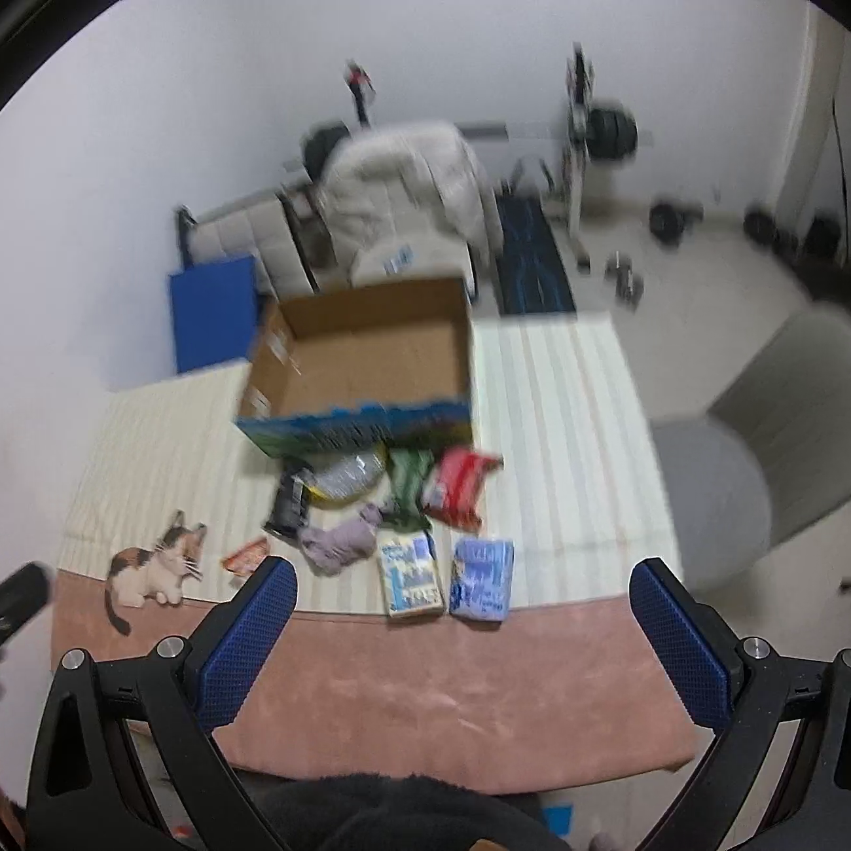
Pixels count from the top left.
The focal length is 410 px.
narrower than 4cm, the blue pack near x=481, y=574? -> No.
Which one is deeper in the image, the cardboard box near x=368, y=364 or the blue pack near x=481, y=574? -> The cardboard box.
